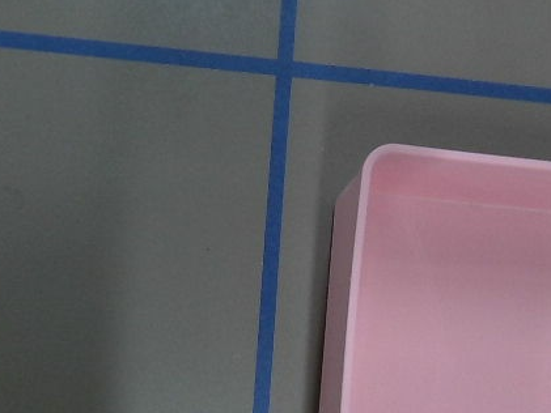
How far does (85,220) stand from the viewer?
0.37 m

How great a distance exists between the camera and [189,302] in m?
0.37

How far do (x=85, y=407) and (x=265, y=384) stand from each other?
110mm

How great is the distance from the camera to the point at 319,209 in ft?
1.27

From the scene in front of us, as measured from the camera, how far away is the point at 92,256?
36.9 cm

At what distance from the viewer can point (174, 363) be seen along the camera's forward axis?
1.210 ft

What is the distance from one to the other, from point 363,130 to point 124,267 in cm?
17.4

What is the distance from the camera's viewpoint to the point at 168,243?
0.37 metres

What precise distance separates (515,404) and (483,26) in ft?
0.82

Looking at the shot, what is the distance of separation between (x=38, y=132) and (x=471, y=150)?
275 millimetres

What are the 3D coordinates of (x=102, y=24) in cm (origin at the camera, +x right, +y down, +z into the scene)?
(-10.7, -11.2, 38.1)

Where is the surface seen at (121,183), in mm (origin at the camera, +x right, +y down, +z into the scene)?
(-95, -14, 374)

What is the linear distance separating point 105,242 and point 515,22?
30.4 cm

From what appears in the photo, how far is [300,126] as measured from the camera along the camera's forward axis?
0.39 metres

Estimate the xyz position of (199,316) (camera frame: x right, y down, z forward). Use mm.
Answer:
(-47, 69, 373)

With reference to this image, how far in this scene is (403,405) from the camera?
1.246 feet

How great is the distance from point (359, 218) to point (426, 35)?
0.18 metres

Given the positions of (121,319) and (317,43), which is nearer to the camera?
(121,319)

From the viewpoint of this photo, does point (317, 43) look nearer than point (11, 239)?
No

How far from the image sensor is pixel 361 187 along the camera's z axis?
0.29 metres
